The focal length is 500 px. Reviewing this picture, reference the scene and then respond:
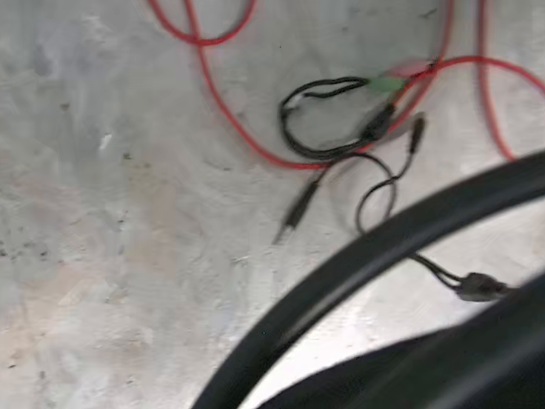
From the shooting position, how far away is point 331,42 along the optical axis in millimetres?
389

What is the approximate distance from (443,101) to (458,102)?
11 mm

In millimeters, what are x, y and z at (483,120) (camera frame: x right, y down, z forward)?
(140, -49, 423)

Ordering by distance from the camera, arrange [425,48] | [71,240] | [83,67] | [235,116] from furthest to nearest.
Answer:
[425,48] > [235,116] > [83,67] > [71,240]

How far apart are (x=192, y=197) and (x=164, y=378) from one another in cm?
11.4

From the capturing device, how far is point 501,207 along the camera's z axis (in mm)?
78

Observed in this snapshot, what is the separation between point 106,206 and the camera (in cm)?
31.5

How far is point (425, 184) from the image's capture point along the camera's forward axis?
0.399 meters

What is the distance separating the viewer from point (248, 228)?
348 millimetres

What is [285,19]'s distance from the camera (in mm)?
379

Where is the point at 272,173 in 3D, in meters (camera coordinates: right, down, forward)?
(-0.004, -0.017, 0.359)

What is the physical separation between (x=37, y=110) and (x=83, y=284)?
0.356 ft

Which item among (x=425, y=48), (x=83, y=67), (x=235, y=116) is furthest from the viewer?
(x=425, y=48)

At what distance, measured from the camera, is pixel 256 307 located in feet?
1.118

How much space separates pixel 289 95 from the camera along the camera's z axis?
371 mm

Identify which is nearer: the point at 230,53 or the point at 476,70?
the point at 230,53

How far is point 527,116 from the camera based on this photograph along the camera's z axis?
1.430ft

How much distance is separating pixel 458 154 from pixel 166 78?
21.3 centimetres

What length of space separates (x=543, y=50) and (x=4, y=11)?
37.9 centimetres

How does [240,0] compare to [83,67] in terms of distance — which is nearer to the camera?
[83,67]

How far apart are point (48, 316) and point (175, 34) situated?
0.631 feet

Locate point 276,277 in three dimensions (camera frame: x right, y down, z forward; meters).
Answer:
(0.000, 0.048, 0.349)

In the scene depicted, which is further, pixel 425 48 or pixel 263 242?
pixel 425 48
